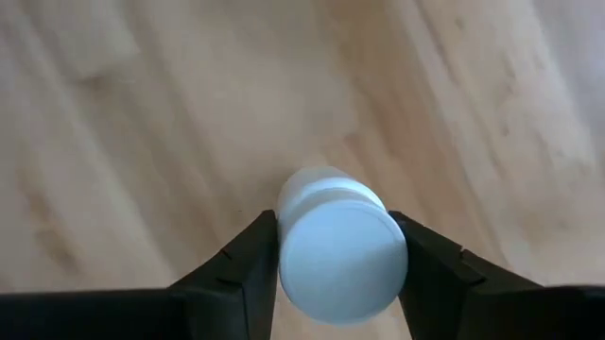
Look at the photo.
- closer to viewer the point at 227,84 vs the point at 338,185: the point at 338,185
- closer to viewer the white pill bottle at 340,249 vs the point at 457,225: the white pill bottle at 340,249
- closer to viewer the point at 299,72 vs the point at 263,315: the point at 263,315
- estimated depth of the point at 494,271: 6 centimeters
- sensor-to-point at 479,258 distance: 7 centimeters
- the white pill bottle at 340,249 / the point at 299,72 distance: 10 centimeters
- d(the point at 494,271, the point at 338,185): 5 centimeters
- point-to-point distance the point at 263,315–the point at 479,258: 5 centimeters
